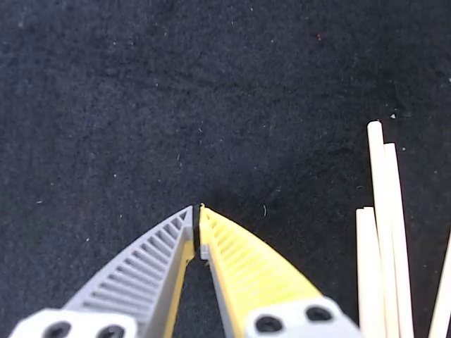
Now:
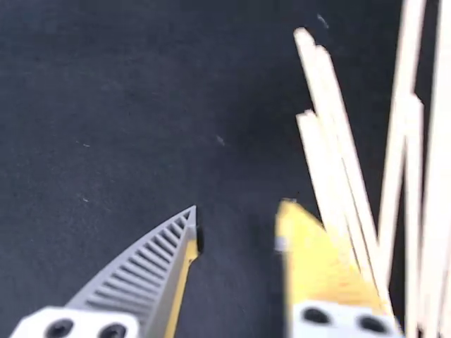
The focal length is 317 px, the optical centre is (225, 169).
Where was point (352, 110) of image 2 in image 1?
[411, 217]
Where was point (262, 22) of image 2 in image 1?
[339, 108]
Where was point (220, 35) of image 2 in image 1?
[296, 108]
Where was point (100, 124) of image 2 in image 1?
[145, 158]
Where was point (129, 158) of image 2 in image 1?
[163, 203]
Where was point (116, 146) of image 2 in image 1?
[153, 186]
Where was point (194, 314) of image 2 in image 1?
out of view
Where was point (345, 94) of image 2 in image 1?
[407, 200]
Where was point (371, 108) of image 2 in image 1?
[429, 221]
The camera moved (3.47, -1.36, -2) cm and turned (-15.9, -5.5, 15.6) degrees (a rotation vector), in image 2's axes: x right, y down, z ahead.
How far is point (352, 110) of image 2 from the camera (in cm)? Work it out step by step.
In image 1: (411, 217)
Lens distortion: small
Without the rotation = (411, 217) rotated by (15.9, 5.5, -15.6) degrees = (453, 69)
Parallax in x = 453 - 352 = 101 px
Pixels from centre = 453 - 225 = 228 px
Depth = (focal length * move right - pixels from centre * move ahead) / parallax = (317 * 3.47 - 228 * (-2)) / 101 = (1099.99 - (-456)) / 101 = 1555.99 / 101 = 15.4 cm
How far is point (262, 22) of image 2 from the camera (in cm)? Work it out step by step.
In image 1: (339, 108)
Lens distortion: small
Without the rotation = (339, 108) rotated by (15.9, 5.5, -15.6) degrees = (353, -34)
Parallax in x = 353 - 262 = 91 px
Pixels from centre = 353 - 225 = 128 px
Depth = (focal length * move right - pixels from centre * move ahead) / parallax = (317 * 3.47 - 128 * (-2)) / 91 = (1099.99 - (-256)) / 91 = 1355.99 / 91 = 14.9 cm
